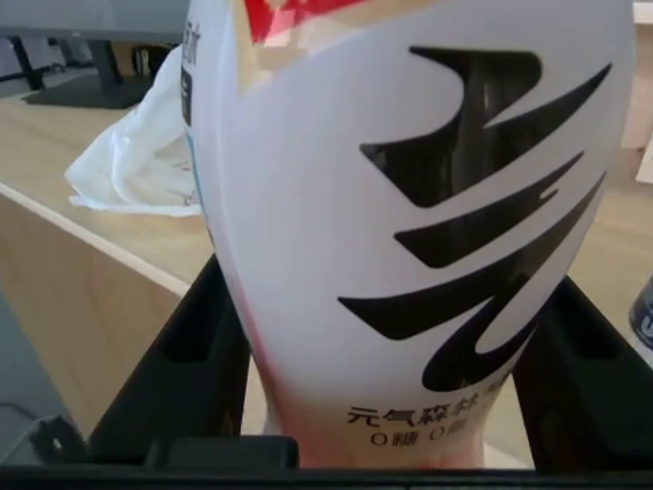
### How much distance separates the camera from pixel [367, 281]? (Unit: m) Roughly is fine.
It's roughly 0.06 metres from the lens.

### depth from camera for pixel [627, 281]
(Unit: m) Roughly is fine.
Around 0.34 metres.

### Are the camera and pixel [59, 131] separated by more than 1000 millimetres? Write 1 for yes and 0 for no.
0

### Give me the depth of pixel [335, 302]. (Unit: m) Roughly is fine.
Estimated at 0.07 metres.

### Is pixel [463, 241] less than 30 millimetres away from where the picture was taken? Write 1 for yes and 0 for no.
0

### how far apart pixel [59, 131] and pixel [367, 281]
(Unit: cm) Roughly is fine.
Around 82 centimetres, point to point.

